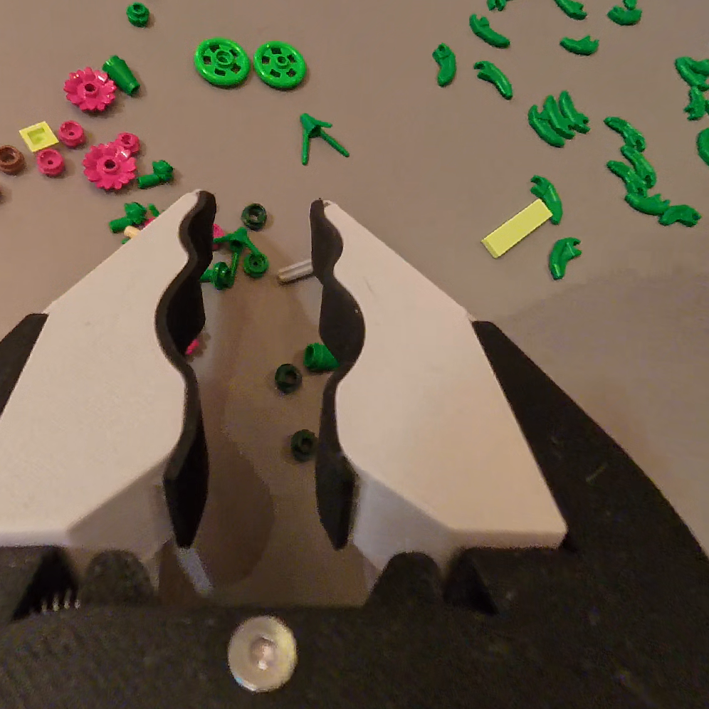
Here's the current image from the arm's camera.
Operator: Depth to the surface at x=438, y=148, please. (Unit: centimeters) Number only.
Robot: 20.6
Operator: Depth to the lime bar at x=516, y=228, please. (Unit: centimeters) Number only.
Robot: 20.6
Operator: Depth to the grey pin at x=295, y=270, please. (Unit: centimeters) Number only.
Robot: 17.1
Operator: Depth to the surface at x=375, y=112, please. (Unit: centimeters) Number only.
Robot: 19.9
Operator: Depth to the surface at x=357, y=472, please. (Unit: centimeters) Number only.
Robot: 7.4
